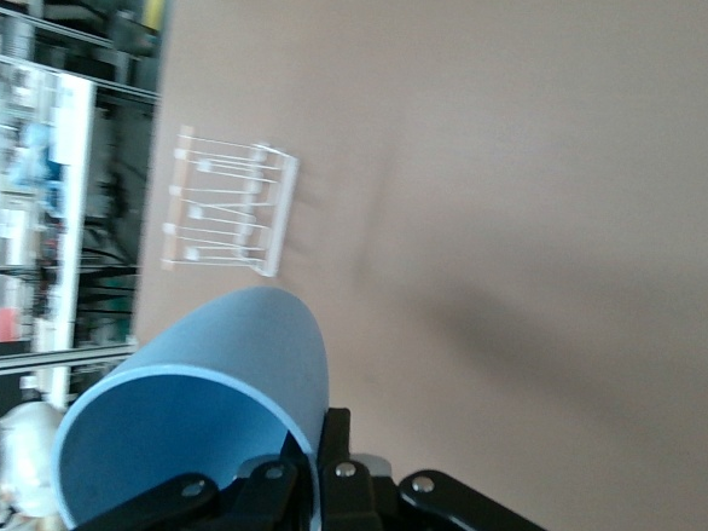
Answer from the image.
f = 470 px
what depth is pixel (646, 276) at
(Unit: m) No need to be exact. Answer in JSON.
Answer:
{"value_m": 0.43}
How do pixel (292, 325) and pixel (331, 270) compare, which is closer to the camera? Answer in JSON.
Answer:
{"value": "pixel (292, 325)"}
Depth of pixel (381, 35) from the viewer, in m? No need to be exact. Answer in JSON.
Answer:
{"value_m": 0.70}
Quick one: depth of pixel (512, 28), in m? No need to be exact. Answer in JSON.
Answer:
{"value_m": 0.53}
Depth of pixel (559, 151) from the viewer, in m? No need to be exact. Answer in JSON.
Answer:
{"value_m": 0.49}
